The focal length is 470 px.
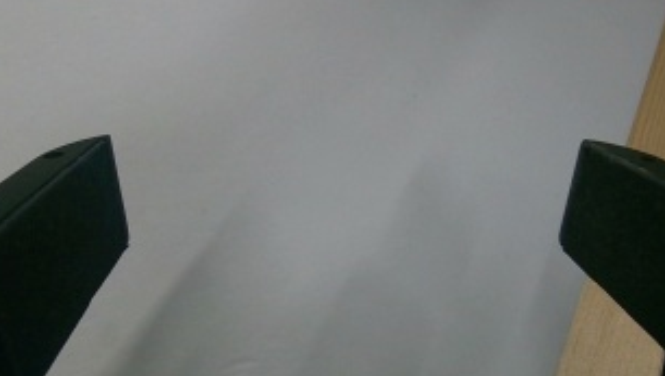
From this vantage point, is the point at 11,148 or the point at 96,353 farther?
the point at 11,148

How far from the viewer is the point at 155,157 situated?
141mm

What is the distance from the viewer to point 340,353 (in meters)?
0.119

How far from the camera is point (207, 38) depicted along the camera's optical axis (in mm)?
167

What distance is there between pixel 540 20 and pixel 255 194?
0.448 ft

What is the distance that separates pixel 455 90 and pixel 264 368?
0.363 ft

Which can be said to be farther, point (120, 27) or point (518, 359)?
point (120, 27)

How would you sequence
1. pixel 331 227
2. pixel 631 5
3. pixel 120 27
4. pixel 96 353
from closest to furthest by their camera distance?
pixel 96 353
pixel 331 227
pixel 120 27
pixel 631 5

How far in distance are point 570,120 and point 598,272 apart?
0.101 meters

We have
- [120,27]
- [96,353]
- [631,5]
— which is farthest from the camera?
[631,5]

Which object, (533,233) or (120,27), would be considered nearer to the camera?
(533,233)

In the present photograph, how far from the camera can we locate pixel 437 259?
134mm

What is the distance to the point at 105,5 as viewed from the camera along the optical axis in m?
0.170

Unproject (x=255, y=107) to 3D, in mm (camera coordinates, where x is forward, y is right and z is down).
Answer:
(154, -26, -27)

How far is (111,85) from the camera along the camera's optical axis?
0.499ft

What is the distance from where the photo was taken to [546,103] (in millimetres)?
168

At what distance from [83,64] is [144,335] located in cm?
9.7

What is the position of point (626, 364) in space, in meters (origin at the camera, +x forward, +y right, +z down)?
(0.126, 0.076, 0.045)

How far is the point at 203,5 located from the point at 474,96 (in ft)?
0.350

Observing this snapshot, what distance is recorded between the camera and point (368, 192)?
14.2 centimetres

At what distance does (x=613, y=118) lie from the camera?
168mm

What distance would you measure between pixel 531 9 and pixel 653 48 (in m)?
0.049

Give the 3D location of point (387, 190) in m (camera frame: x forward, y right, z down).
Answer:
(0.143, 0.016, 0.001)
